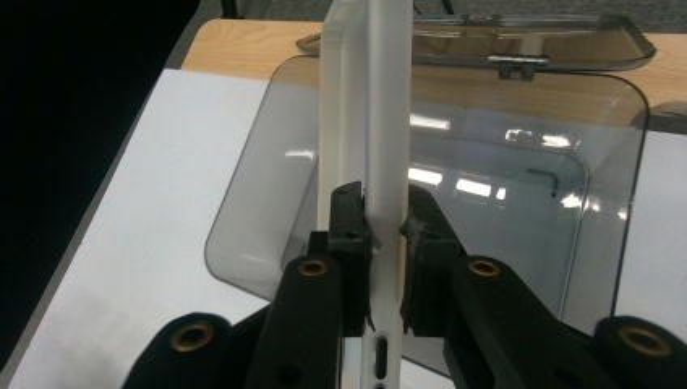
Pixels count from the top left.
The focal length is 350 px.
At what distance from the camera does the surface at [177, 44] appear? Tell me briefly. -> That's 1.410 m.
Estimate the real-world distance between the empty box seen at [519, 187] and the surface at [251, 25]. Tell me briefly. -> I'd say 0.389 m.
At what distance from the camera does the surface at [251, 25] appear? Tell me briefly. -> It's roughly 0.465 m from the lens.
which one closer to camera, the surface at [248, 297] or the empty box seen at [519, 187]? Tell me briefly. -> It looks like the empty box seen at [519, 187] is nearer.
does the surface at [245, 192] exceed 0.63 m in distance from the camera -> no
